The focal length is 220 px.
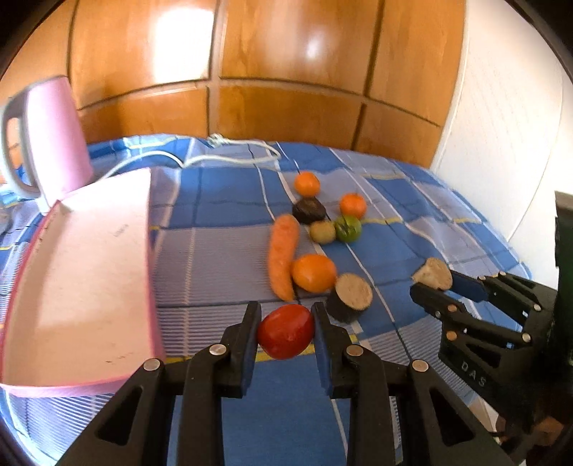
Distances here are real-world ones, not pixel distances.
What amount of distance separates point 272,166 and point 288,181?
0.051 metres

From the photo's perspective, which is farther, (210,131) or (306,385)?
(210,131)

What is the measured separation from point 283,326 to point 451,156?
0.832m

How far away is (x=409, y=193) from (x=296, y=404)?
41.6 centimetres

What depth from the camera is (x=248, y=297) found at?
0.567ft

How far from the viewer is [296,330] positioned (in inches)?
3.81

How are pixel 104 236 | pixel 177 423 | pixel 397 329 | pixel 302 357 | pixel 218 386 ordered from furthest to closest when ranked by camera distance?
pixel 104 236, pixel 397 329, pixel 302 357, pixel 177 423, pixel 218 386

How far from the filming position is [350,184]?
36.2 centimetres

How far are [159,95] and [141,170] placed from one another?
0.239 meters

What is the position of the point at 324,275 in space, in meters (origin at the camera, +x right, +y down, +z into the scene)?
(0.031, 0.020, 0.171)

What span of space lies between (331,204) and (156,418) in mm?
307

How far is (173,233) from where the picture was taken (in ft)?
0.710

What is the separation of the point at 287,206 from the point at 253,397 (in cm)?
23.0

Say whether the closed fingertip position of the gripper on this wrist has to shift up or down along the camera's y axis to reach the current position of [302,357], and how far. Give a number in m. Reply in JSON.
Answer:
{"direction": "down", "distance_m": 0.040}

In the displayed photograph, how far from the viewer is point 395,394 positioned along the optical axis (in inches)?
2.43

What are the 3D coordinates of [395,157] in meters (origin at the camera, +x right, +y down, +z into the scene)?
(0.353, -0.293, 0.593)

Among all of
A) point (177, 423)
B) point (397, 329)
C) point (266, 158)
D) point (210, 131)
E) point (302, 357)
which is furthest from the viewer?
point (210, 131)

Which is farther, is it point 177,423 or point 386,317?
point 386,317

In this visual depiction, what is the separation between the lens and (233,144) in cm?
42.2

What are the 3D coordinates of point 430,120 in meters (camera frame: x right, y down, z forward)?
(0.486, -0.428, 0.516)

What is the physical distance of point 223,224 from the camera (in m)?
0.240

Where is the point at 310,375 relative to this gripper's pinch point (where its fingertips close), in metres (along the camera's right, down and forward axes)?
(0.018, 0.050, -0.001)

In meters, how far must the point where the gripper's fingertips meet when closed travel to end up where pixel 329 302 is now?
0.051

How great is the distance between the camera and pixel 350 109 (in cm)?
46.6

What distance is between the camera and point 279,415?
107mm

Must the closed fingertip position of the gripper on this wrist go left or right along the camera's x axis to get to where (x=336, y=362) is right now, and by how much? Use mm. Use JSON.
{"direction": "right", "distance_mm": 19}

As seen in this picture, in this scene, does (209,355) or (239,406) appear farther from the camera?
(239,406)
